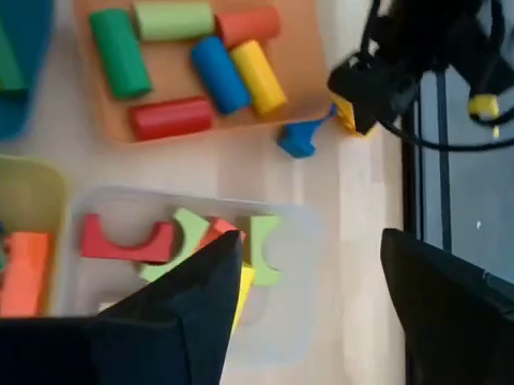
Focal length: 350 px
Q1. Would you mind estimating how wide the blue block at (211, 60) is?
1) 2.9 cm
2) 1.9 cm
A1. 1

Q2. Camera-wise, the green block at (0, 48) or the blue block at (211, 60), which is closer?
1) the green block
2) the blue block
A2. 1

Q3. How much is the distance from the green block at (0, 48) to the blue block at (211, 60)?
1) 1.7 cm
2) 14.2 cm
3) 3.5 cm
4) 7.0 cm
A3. 2

